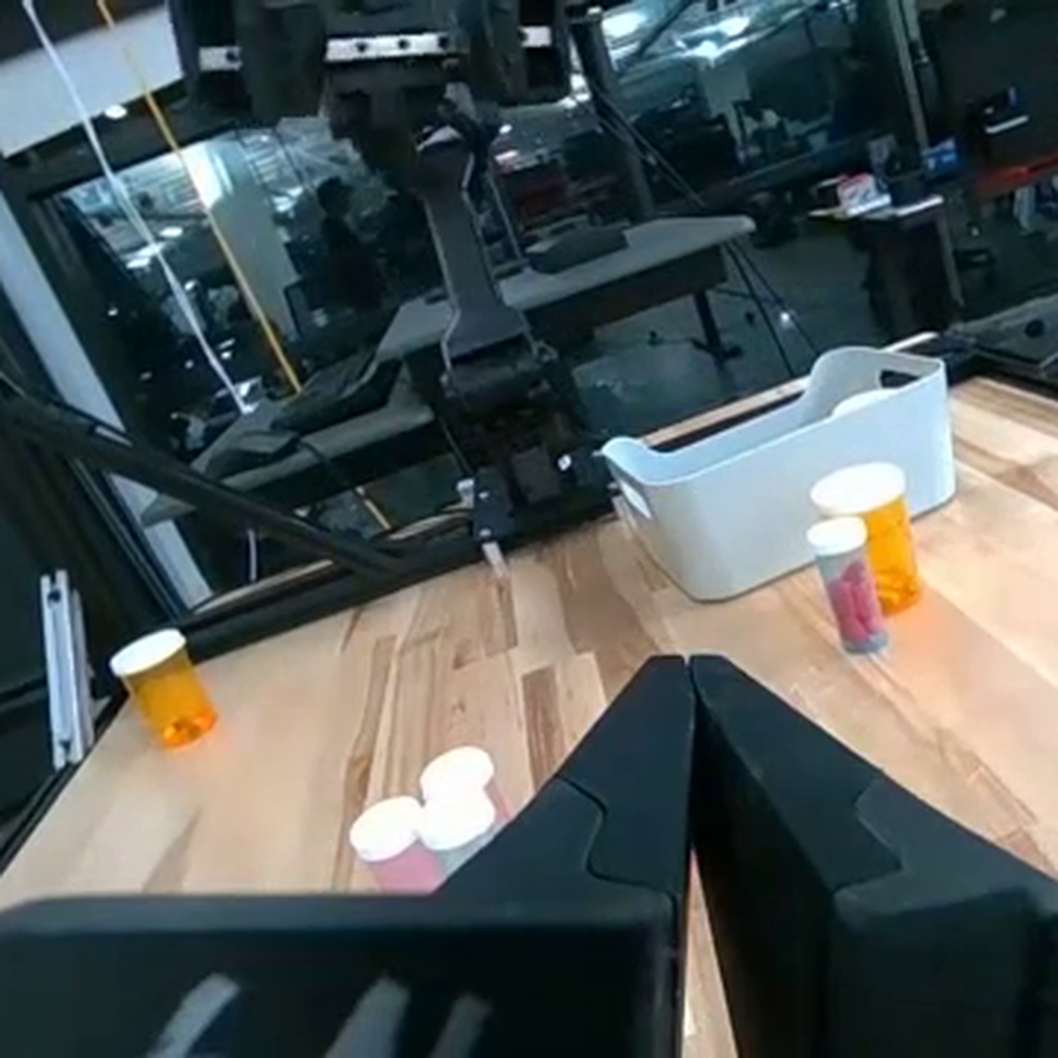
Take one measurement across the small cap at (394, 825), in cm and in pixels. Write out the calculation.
Real size ≈ 2.5 cm
Edge pixels: (355, 845), (420, 813)
Size in the image = √((420 − 355)² + (845 − 813)²) = 72 px
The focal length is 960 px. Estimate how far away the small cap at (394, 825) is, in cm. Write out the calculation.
Distance from the camera = focal length × real size / size in the image = 960 × 2.5 / 72 = 33.3 cm
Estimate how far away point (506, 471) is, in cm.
75.3
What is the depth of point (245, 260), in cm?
338.7
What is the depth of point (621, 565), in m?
0.644
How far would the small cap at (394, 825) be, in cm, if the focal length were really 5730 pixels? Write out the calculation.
Distance from the camera = focal length × real size / size in the image = 5730 × 2.5 / 72 = 199.0 cm
